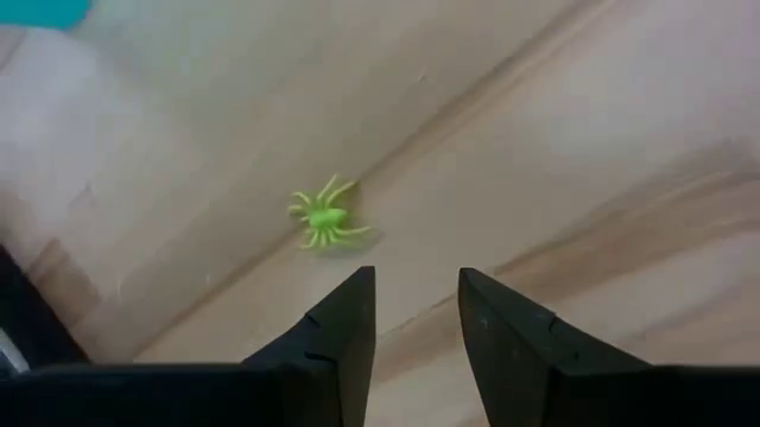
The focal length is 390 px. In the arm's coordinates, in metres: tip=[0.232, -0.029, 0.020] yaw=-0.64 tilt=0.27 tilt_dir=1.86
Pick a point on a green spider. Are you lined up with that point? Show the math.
Green spider: at (327, 220)
Going straight down, the gripper lands at: (431, 251)
Error right in the picture: about -0.040 m
Error up in the picture: about 0.012 m
Picture right, in the arm's axes = (cos(yaw), sin(yaw)) = (cos(-0.64), sin(-0.64)) = (0.802, -0.597)
Picture up, in the arm's axes = (-sin(yaw), cos(yaw)) = (0.597, 0.802)
Move = error right * picture right + error up * picture up = -0.040 * (0.802, -0.597) + 0.012 * (0.597, 0.802) = (-0.025, 0.034) m
New position = tip + move = (0.232, -0.029) + (-0.025, 0.034) = (0.207, 0.005) m
Length of the move = sqrt((-0.025)^2 + 0.034^2) = 0.042 m
Lined up (within 0.02 m)? 0.042 >= 0.02, so no
